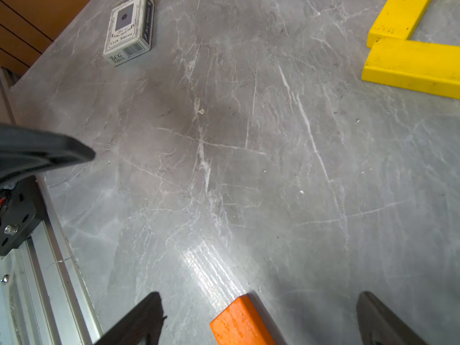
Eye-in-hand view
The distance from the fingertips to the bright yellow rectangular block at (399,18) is 221 millimetres.
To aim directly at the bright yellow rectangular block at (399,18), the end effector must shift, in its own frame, up.
